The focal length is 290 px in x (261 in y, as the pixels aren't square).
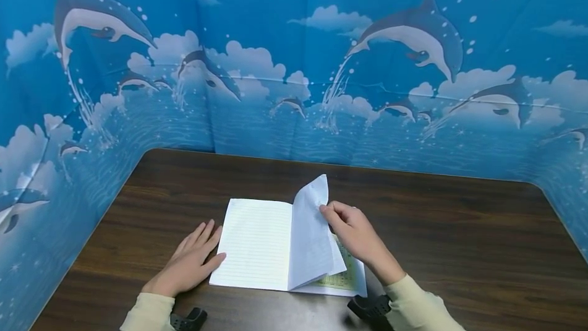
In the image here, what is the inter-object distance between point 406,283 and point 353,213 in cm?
13.1

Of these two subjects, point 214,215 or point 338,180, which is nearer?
point 214,215

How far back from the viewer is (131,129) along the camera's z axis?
677 millimetres

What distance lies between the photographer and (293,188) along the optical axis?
686mm

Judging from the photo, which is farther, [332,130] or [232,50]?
[332,130]

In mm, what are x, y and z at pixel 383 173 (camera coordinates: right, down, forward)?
(231, 25, 770)

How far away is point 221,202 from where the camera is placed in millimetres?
643

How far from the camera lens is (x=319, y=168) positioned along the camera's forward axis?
29.65 inches

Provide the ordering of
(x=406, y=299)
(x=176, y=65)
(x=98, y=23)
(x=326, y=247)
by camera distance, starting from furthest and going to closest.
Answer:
(x=176, y=65) > (x=98, y=23) > (x=326, y=247) > (x=406, y=299)

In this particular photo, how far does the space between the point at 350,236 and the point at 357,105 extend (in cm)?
32.3

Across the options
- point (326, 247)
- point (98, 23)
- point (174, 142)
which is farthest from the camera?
point (174, 142)

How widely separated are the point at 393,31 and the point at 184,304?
631mm

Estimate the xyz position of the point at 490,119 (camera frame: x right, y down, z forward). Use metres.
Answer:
(0.391, -0.102, 0.611)

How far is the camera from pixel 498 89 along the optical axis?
56.2 cm

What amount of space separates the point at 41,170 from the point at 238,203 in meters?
0.347

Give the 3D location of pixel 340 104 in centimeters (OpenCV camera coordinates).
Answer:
(9.8, -14.4, 63.7)

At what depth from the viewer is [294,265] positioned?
531 millimetres

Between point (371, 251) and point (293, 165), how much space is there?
1.217 feet

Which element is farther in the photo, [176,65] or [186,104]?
[186,104]

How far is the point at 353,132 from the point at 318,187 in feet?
0.673

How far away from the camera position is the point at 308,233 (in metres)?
0.515

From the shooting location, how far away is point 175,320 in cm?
43.7

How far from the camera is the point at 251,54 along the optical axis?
54.6 centimetres
